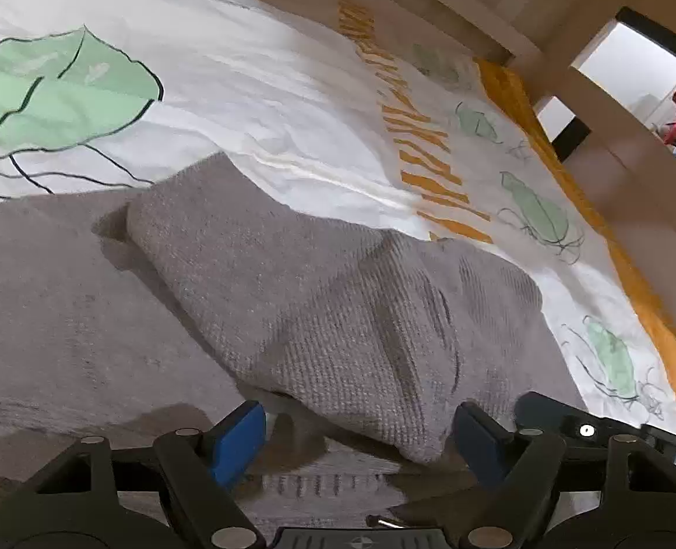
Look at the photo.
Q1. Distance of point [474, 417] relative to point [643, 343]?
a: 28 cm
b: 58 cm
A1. b

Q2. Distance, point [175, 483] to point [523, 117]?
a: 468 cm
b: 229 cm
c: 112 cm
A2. c

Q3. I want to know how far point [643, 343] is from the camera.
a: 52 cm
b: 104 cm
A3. a

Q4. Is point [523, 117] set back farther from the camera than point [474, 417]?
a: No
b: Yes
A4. b

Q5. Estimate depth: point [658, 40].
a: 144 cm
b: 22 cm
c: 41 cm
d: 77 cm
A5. d

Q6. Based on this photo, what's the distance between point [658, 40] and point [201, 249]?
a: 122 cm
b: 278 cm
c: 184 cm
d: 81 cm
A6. a

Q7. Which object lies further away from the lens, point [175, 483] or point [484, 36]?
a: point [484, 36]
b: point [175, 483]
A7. a

